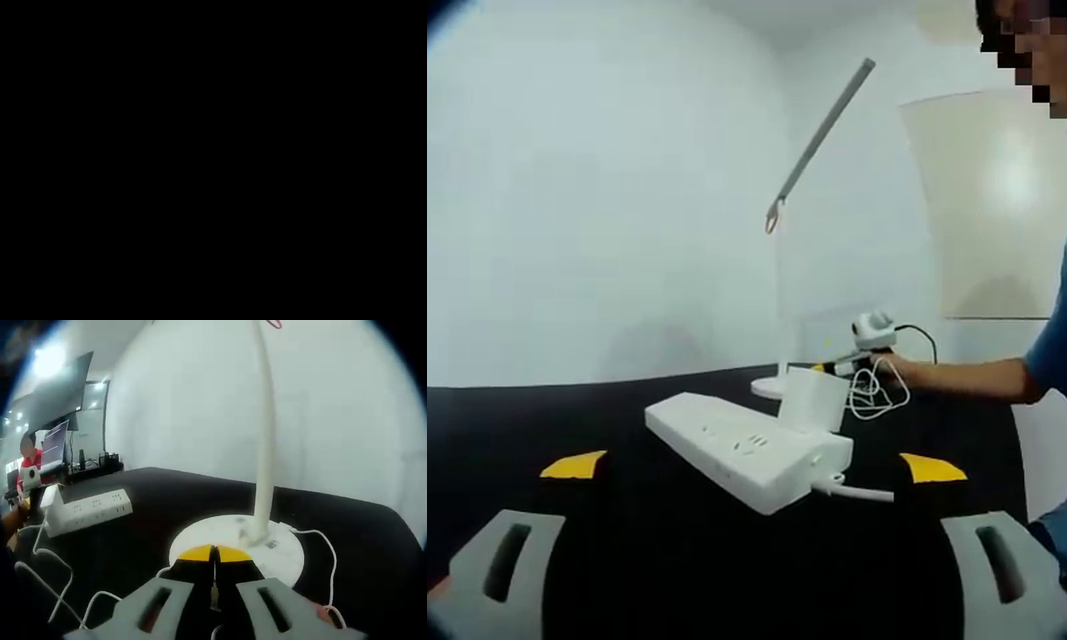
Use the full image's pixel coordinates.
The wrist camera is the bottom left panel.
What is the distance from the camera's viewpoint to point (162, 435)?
71.1cm

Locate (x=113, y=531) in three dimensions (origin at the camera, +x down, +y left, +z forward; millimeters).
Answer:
(78, 156, 170)

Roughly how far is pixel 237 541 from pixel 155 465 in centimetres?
79.4

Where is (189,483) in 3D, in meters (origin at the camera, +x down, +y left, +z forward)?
(0.004, 0.081, 0.450)

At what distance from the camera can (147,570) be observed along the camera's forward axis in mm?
113

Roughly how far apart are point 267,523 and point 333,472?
1.031ft

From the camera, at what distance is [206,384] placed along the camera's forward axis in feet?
1.545

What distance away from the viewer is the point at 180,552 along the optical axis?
134mm

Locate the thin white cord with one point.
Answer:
[334, 556]

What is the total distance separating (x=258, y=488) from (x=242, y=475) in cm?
34.0

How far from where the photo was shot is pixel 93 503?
194 mm

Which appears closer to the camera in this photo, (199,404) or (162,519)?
(162,519)

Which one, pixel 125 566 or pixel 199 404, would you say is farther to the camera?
pixel 199 404

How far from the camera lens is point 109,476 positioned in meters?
0.562

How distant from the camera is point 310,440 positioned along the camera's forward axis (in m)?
0.315

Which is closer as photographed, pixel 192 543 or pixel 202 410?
pixel 192 543

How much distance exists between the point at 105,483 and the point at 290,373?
76.8 cm

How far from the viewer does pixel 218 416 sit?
1.562ft
